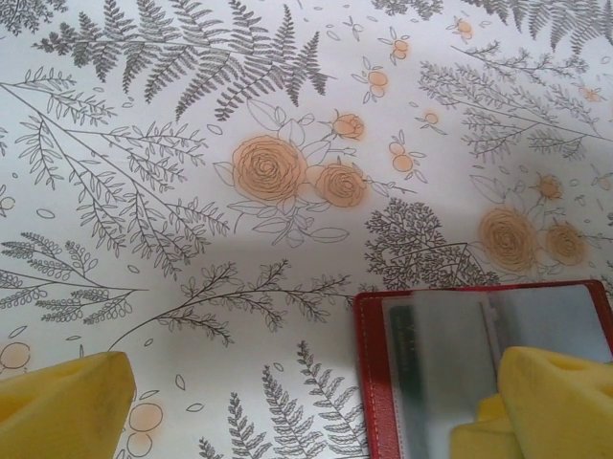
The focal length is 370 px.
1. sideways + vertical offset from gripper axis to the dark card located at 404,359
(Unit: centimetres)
Right by 4.3 cm; down by 6.0 cm
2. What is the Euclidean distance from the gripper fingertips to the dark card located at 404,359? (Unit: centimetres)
About 9.7 cm
